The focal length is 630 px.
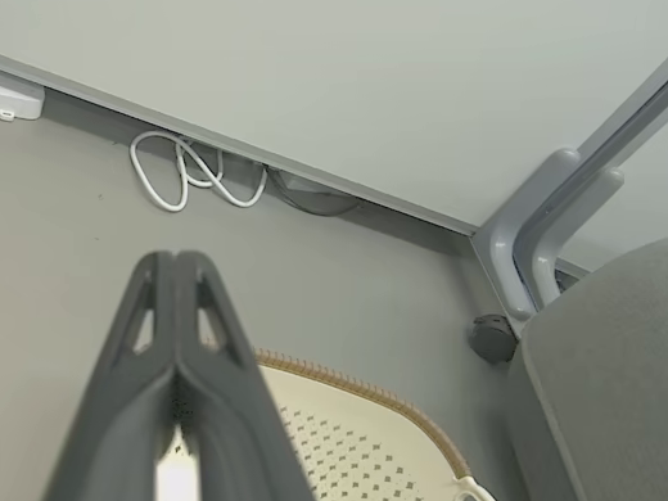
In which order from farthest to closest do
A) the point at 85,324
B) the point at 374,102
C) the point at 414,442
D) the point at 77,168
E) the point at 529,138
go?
the point at 529,138 > the point at 374,102 > the point at 77,168 > the point at 85,324 > the point at 414,442

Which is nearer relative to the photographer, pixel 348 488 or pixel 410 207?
pixel 348 488

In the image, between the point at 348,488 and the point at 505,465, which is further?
the point at 505,465

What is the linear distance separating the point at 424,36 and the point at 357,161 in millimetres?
186

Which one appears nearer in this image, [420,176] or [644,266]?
[644,266]

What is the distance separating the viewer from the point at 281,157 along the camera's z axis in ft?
2.782

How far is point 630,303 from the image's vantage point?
656mm

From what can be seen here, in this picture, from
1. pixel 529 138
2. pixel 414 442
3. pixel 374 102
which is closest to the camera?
pixel 414 442

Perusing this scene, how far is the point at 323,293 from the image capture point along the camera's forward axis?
0.821m

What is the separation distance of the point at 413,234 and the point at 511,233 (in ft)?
0.461

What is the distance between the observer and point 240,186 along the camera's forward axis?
34.61 inches

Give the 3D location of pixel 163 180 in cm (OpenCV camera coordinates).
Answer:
(-22.2, -9.3, 80.7)

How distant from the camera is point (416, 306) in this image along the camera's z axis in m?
0.909

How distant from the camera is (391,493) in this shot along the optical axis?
1.805 feet

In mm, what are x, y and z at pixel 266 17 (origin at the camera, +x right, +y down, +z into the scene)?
(-74, -265, 705)

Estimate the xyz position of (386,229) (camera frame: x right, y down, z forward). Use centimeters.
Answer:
(7.7, -3.3, 100.1)

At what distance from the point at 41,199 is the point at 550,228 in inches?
27.85

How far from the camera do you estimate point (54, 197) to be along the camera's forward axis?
2.242ft

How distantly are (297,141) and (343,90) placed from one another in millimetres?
92

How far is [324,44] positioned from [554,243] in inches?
18.85

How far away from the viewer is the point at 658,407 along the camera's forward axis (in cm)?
58.8

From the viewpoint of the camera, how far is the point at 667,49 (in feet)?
2.655

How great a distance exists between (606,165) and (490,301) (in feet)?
0.806
